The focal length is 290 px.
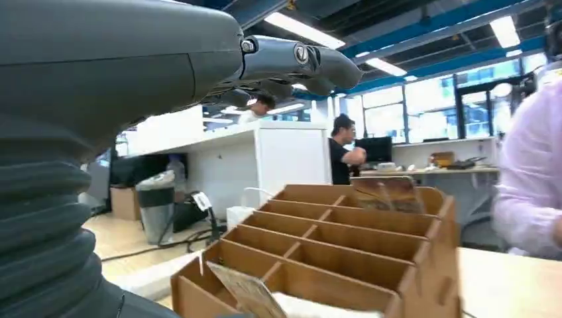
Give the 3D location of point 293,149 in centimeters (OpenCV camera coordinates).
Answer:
(1.6, -2.3, 57.1)

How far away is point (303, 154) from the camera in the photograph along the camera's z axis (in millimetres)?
586

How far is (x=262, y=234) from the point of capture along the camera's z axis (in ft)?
0.894

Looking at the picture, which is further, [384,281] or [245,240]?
[245,240]

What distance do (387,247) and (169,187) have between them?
57.7 cm

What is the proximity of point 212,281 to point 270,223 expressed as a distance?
0.082 m

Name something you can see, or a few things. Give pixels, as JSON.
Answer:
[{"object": "patterned card", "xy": [247, 291]}, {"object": "card holder", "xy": [344, 248]}]

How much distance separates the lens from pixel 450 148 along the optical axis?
7.518 ft

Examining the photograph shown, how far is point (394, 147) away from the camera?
2.599 metres

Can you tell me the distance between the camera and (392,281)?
179 mm

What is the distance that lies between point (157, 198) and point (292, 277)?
53.2cm

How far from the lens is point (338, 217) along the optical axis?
259 millimetres

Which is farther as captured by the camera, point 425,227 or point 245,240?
point 245,240

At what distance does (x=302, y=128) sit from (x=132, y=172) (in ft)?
2.517

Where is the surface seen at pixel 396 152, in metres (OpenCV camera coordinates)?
(1.010, -0.082, 2.586)

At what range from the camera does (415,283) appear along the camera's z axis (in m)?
0.166

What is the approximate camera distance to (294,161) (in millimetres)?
570

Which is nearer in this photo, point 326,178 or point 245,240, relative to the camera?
point 245,240
